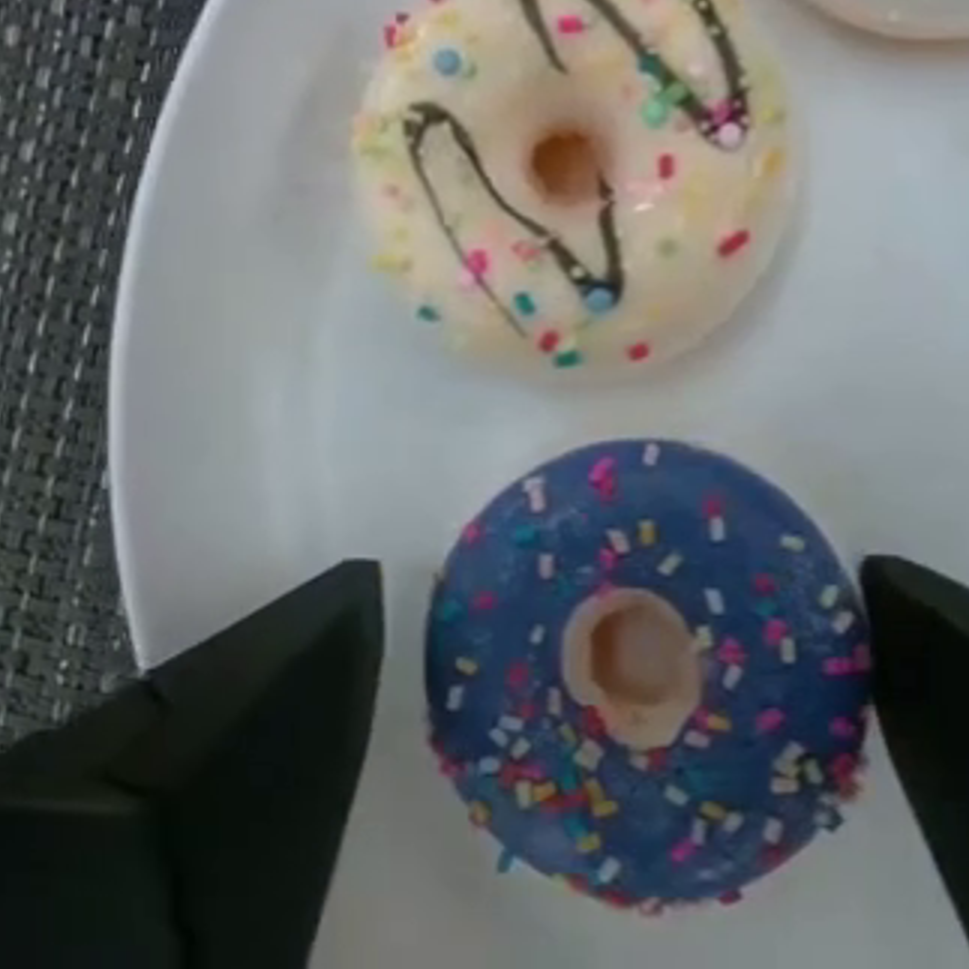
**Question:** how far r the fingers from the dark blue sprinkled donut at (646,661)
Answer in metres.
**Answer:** 0.017 metres

